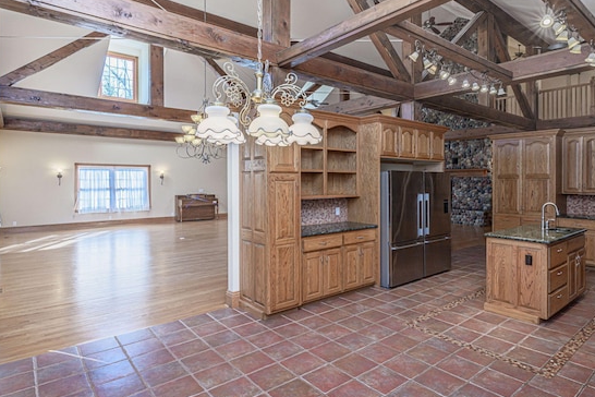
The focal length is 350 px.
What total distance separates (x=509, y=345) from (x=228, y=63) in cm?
342

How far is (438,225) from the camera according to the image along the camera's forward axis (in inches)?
213

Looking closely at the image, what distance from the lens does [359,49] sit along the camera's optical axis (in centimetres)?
780

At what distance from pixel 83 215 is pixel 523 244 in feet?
41.3

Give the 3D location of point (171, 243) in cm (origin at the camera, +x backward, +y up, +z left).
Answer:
(-865, -112, 309)

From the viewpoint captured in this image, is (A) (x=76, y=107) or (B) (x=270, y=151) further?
(A) (x=76, y=107)

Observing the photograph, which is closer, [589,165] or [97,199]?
[589,165]

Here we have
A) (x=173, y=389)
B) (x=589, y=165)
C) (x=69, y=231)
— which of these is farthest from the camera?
(x=69, y=231)

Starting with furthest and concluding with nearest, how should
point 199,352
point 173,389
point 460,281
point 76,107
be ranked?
point 76,107 → point 460,281 → point 199,352 → point 173,389

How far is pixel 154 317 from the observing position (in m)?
3.86

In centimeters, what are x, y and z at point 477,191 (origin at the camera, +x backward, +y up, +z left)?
(-1210, 24, -630)

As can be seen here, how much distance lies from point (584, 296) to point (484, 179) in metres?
8.28

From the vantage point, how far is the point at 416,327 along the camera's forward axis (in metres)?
3.45

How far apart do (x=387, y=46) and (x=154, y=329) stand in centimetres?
485

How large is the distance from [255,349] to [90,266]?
4.59m

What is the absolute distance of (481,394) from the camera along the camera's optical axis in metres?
2.33

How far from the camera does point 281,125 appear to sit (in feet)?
7.30

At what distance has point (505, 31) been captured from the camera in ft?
23.4

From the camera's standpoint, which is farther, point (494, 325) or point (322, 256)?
point (322, 256)

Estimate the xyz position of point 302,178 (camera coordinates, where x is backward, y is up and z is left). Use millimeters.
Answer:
(-4996, 283, -74)

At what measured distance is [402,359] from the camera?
2.82m

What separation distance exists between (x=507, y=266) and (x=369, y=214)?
179 cm

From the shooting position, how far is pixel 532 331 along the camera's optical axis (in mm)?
3355
